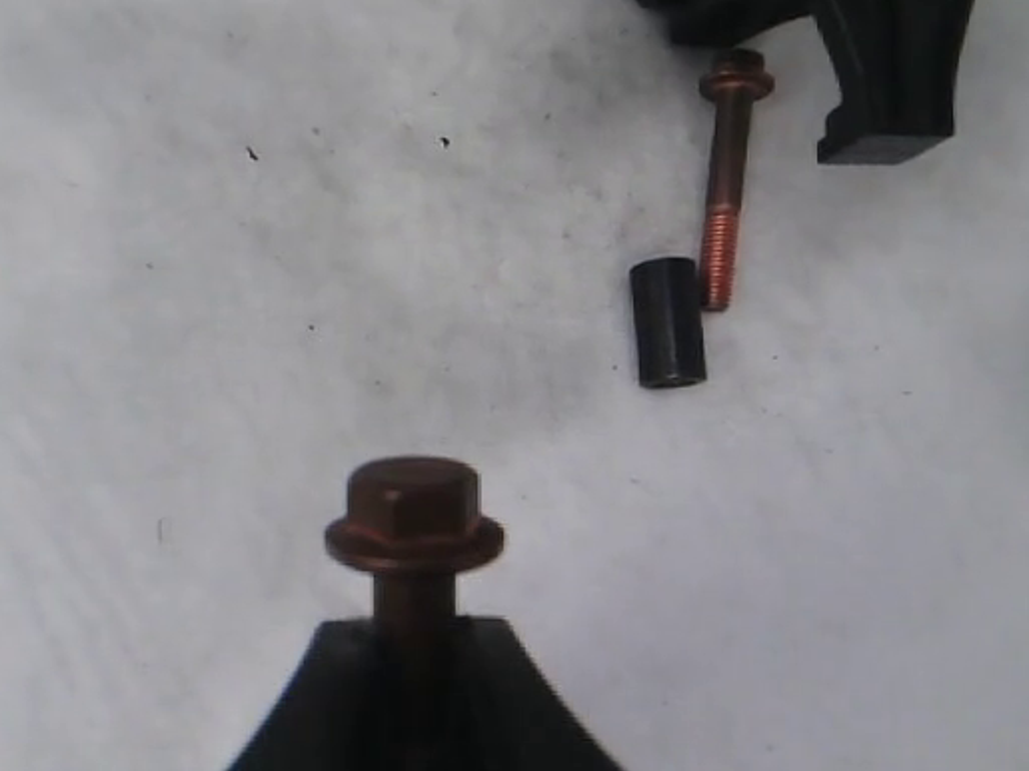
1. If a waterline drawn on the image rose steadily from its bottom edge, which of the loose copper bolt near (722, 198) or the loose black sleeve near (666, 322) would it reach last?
the loose copper bolt
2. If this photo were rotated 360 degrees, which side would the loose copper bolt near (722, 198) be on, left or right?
right
